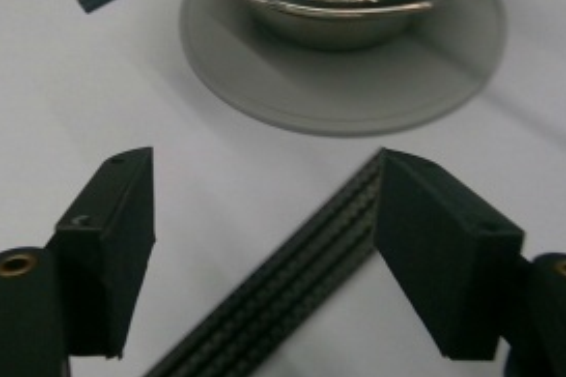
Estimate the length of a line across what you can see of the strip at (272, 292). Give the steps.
Physical size ~ 2.2 cm
Edge pixels: (254, 272), (301, 322)
Size in the image = sqrt((301 - 254)**2 + (322 - 272)**2) = 69 px
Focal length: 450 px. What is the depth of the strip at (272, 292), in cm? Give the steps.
Distance from the camera = focal length * physical size / size in the image = 450 * 2.2 / 69 = 14.3 cm
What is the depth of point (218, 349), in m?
0.145
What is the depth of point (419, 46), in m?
0.207
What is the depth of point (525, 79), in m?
0.197
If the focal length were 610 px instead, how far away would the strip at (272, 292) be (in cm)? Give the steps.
Distance from the camera = focal length * physical size / size in the image = 610 * 2.2 / 69 = 19.4 cm
